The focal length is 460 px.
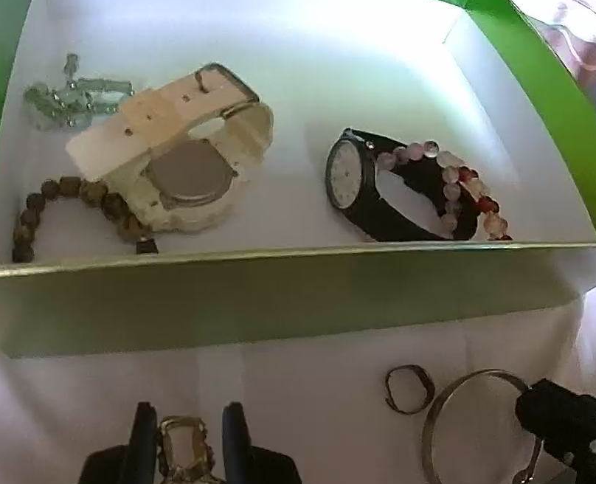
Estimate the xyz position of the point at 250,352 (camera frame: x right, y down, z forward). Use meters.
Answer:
(-0.016, 0.039, 0.158)

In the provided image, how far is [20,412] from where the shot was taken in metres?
0.123

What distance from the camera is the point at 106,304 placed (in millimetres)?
104

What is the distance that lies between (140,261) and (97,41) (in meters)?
0.186

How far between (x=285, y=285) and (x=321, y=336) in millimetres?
61

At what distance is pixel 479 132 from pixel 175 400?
23.2 centimetres

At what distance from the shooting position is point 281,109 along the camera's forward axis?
22.1cm

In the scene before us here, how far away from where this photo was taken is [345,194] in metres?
0.189

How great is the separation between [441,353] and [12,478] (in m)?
0.172

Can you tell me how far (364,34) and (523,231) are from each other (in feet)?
0.510

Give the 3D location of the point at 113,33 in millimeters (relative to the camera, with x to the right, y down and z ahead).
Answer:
(-95, -120, 221)

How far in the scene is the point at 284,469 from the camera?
87 mm

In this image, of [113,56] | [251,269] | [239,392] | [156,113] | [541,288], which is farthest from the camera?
[113,56]

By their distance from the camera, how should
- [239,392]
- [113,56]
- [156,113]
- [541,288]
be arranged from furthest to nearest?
[113,56] → [541,288] → [239,392] → [156,113]

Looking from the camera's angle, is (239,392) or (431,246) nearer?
(431,246)

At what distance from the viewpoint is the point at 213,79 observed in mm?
142

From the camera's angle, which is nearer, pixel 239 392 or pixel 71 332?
pixel 71 332

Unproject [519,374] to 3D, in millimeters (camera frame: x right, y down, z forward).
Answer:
(108, 57, 190)

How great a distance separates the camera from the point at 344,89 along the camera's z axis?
9.55 inches

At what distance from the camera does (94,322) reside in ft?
0.374

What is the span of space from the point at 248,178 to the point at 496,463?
159mm

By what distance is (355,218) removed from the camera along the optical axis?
18.6 centimetres

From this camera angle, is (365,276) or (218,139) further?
(218,139)
